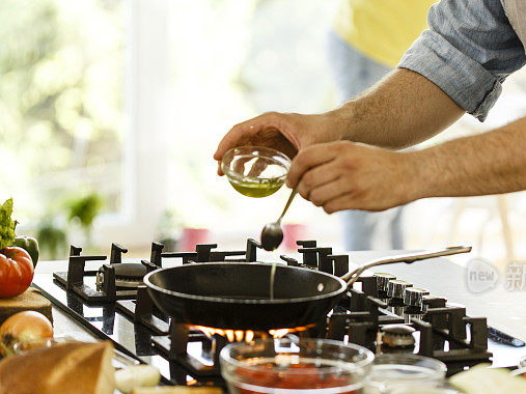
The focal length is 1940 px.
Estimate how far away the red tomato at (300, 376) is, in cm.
204.9
